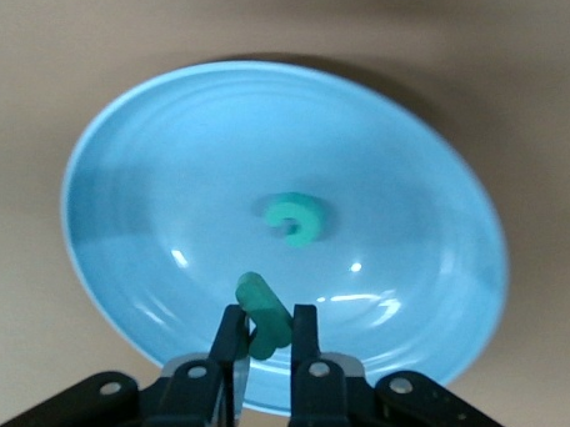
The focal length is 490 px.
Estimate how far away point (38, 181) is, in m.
0.25
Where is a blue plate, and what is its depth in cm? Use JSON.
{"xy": [148, 157], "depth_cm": 22.0}
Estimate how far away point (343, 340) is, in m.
0.24
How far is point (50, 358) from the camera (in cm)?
31.9
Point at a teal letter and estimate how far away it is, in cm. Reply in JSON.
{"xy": [260, 310], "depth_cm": 14.5}
